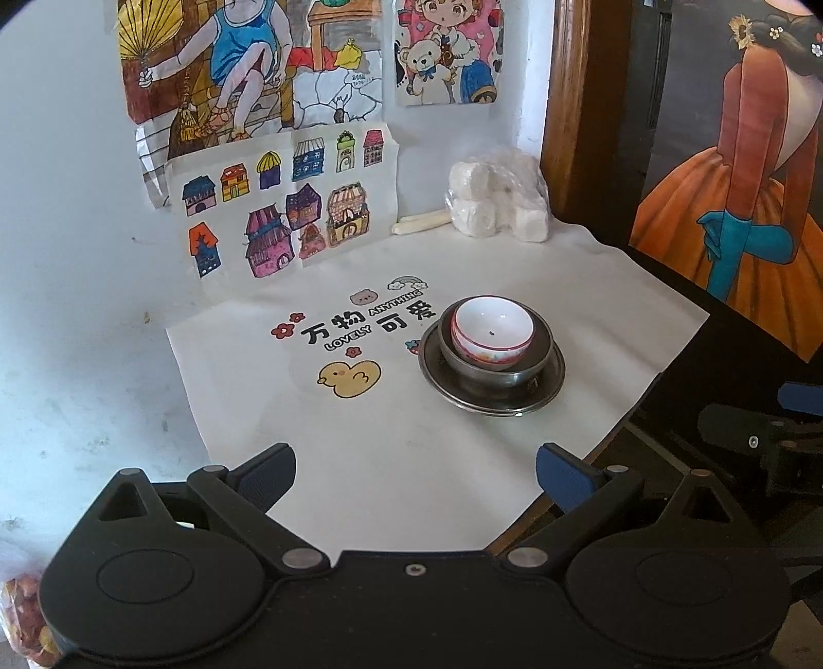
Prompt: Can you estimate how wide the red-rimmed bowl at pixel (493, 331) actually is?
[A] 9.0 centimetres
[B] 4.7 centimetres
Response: A

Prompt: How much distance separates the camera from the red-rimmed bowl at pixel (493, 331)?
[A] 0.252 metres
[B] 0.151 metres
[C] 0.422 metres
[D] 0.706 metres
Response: C

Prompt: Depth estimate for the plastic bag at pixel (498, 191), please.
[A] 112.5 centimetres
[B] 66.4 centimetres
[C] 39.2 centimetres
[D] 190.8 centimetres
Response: B

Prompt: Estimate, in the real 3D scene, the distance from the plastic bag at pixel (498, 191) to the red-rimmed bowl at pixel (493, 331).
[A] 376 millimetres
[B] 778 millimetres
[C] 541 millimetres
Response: A

